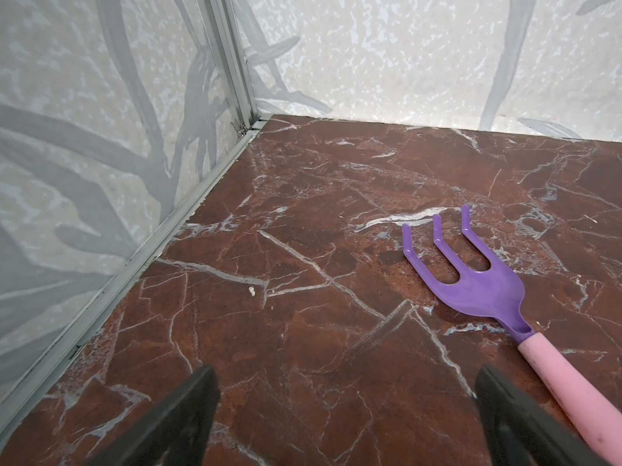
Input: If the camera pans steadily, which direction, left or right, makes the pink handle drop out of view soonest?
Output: left
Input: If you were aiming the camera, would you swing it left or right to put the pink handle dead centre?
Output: right
